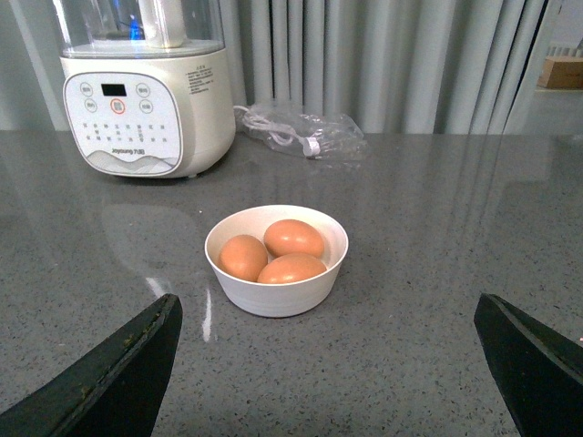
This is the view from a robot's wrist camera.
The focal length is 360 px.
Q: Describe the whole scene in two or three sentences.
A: A white bowl holding three brown eggs sits on a dark grey speckled surface, with two dark gripper fingers reaching in from the lower corners. Behind it on the left is a white kitchen appliance with a clear upper part and a button panel, next to a white cord and plug in a clear plastic bag. A grey-green curtain or panel with vertical folds fills the background.
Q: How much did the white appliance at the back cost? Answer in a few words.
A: Can't tell from the photo.
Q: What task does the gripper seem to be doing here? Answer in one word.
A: Grasping
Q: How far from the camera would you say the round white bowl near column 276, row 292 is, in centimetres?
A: 26.0 cm.
